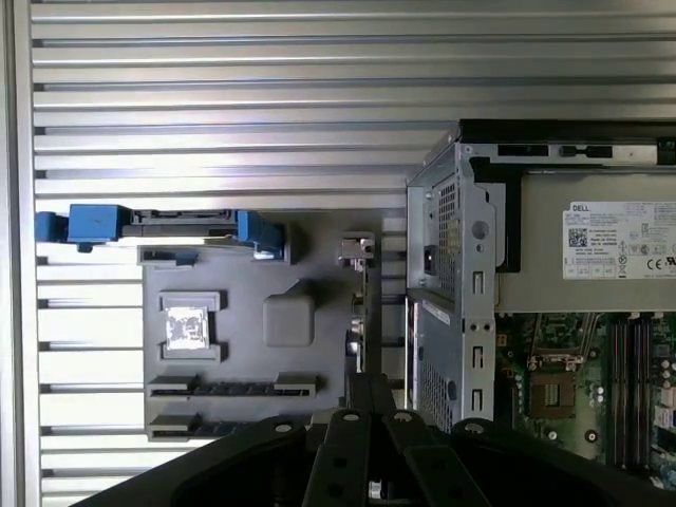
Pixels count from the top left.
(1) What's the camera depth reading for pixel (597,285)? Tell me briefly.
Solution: About 0.227 m from the camera.
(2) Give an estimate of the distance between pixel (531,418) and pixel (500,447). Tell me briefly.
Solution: They're about 0.318 m apart.
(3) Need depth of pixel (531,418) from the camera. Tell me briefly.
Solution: Close to 0.371 m.
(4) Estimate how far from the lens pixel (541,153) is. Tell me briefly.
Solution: 0.216 m or so.
